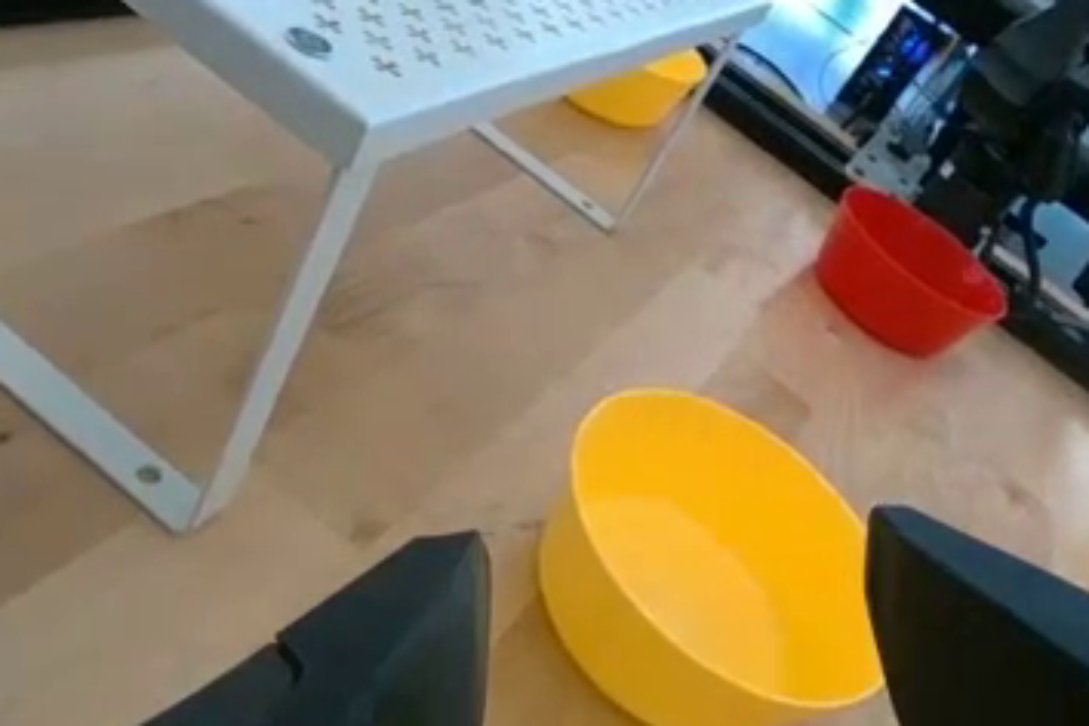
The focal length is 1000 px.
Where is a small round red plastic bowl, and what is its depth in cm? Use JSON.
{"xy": [915, 287], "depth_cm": 56.2}
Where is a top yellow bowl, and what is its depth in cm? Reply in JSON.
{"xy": [702, 542], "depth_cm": 36.2}
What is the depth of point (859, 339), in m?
0.577
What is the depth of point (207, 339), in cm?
32.6
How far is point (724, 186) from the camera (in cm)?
65.1
